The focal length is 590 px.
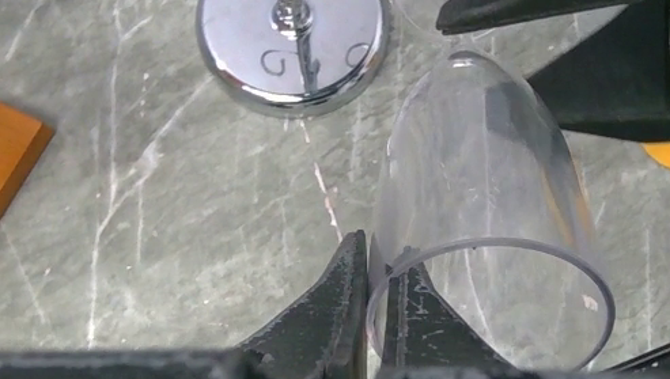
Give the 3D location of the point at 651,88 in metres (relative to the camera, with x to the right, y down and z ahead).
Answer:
(0.128, -0.041, 0.222)

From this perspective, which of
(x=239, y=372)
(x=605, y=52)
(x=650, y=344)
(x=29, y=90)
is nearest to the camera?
(x=239, y=372)

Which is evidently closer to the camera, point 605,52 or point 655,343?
point 605,52

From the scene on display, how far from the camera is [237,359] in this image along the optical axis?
3.9 centimetres

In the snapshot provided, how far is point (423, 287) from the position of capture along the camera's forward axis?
0.106 m

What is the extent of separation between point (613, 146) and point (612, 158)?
0.010 metres

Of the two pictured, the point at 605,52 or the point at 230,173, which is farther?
the point at 230,173

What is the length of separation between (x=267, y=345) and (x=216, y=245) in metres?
0.367

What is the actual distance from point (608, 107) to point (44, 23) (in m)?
0.423

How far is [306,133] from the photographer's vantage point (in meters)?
0.454

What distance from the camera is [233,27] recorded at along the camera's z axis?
450mm

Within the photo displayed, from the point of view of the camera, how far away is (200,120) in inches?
18.04

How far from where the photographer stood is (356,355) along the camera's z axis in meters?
0.079

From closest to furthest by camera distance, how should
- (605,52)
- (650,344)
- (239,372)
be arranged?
(239,372) < (605,52) < (650,344)

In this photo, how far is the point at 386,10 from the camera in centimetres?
46.3

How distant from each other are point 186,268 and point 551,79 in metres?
0.295

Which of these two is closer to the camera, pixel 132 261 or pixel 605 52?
pixel 605 52

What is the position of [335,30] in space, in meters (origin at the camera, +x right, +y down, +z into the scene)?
(0.001, -0.121, 0.448)

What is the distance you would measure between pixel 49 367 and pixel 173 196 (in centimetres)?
42.3

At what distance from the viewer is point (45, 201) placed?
451mm

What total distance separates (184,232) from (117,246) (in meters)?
0.047

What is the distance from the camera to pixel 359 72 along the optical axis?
1.461 ft

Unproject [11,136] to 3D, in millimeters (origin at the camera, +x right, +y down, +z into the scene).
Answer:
(-223, -37, 439)
